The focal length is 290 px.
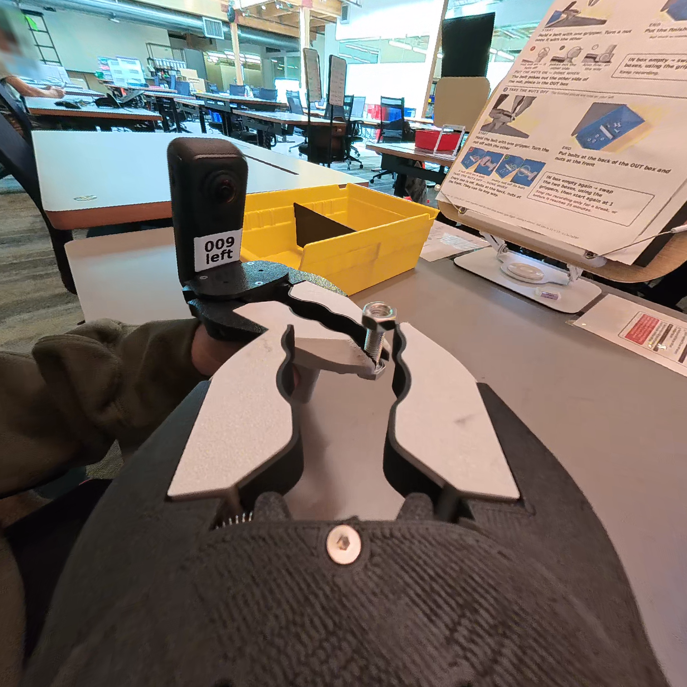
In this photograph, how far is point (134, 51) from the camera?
477.9cm

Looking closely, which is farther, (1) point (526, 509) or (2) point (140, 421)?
(2) point (140, 421)

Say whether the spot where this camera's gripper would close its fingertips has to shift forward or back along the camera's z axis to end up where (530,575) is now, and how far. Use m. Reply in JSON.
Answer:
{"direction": "back", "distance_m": 0.098}

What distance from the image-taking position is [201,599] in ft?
0.14

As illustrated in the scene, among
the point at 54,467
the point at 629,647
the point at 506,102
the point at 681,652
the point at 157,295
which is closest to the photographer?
the point at 629,647

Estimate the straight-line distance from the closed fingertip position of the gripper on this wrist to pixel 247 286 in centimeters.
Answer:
9.1

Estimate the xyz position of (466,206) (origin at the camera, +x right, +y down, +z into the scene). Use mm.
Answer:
(198, -220, 465)

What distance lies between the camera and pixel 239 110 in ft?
11.16

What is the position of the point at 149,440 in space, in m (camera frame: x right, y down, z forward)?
(-0.049, 0.025, 0.073)

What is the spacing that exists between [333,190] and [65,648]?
2.016 ft

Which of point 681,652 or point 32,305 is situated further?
point 32,305

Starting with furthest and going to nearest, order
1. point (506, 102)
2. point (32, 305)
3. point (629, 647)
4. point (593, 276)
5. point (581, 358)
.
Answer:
1. point (593, 276)
2. point (32, 305)
3. point (506, 102)
4. point (581, 358)
5. point (629, 647)

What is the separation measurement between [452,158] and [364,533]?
219.4 centimetres

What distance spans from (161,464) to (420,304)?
412 millimetres

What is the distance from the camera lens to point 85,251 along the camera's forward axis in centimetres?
47.9

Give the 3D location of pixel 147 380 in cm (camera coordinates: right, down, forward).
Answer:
(-15.1, 2.8, 22.1)

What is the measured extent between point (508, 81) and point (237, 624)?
0.66 metres

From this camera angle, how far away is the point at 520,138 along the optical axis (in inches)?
16.82

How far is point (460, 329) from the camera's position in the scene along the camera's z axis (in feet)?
1.30

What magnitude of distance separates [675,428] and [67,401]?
1.773 ft

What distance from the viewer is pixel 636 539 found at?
207 mm

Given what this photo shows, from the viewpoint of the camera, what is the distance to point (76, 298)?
5.150ft

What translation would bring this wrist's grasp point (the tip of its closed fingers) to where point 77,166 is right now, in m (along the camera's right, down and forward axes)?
(-0.674, -0.440, 0.586)

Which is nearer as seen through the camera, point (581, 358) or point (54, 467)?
point (54, 467)

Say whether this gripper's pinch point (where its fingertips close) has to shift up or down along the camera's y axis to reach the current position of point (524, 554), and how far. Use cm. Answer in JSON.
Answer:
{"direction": "down", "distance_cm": 4.6}

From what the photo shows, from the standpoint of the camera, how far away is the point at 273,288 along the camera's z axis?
0.687 feet

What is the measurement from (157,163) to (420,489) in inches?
43.23
